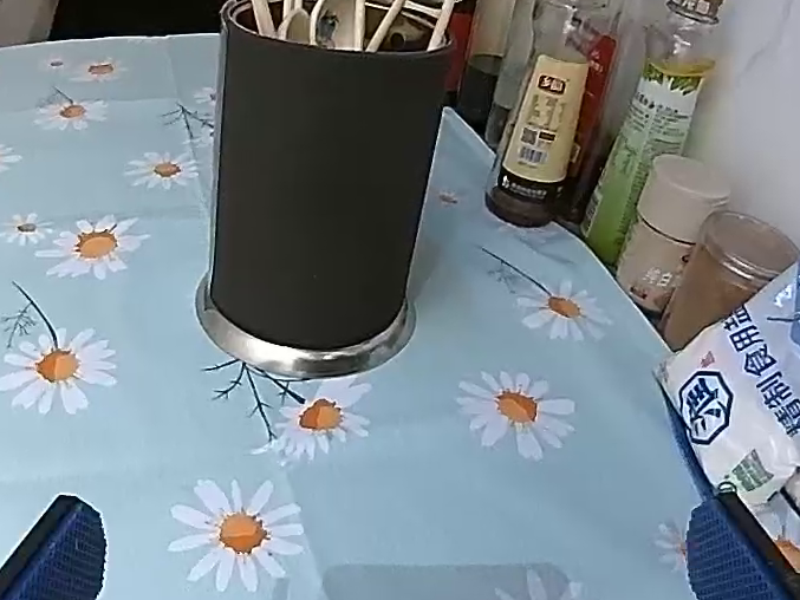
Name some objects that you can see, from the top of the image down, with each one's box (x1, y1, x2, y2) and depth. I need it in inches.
1. black utensil holder: [199, 1, 453, 377]; 11.9 in
2. spice jar: [616, 154, 729, 324]; 15.9 in
3. spice jar: [662, 209, 799, 351]; 14.6 in

